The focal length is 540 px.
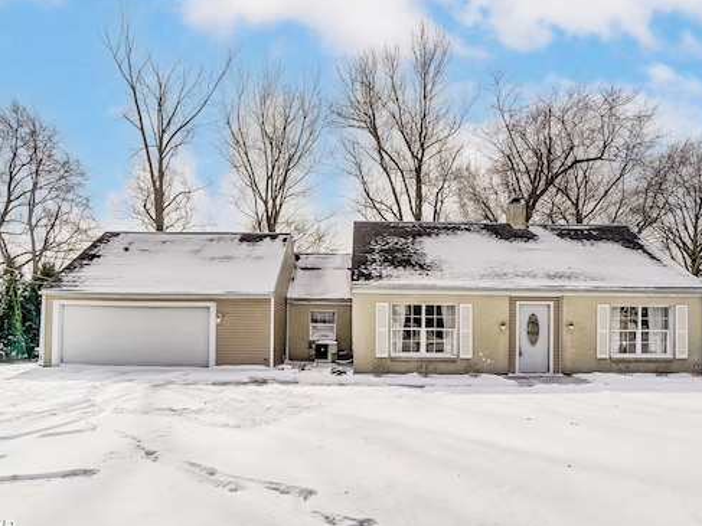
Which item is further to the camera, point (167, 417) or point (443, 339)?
point (443, 339)

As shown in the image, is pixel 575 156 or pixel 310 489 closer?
pixel 310 489

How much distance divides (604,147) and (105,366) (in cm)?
2549

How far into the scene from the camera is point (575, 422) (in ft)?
28.2

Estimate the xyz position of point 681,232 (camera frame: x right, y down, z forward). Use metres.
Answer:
(20.68, -1.90, 33.24)

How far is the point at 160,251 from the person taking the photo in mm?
18264

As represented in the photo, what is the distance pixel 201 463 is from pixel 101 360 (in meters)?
11.3

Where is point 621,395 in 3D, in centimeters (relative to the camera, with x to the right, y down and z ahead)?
(576, 282, 1140)

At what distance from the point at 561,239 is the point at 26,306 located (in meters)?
18.8

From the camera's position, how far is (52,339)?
16.2m

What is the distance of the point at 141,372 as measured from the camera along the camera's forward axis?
1483 cm

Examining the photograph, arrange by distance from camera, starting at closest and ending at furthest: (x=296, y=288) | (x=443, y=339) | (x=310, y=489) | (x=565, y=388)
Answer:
(x=310, y=489) < (x=565, y=388) < (x=443, y=339) < (x=296, y=288)

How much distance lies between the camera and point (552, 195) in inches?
1167

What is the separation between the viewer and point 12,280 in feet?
65.0

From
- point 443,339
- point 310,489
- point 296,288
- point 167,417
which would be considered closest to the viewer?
point 310,489

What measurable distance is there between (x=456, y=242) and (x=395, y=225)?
221cm

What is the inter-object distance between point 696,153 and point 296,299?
27.2 metres

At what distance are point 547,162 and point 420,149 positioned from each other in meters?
7.12

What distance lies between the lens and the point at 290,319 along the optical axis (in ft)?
59.5

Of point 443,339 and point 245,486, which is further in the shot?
point 443,339

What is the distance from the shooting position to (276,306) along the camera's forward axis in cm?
1654

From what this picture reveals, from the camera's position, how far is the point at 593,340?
1465cm

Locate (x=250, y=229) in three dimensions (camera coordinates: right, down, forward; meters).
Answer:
(-5.34, -1.77, 28.86)
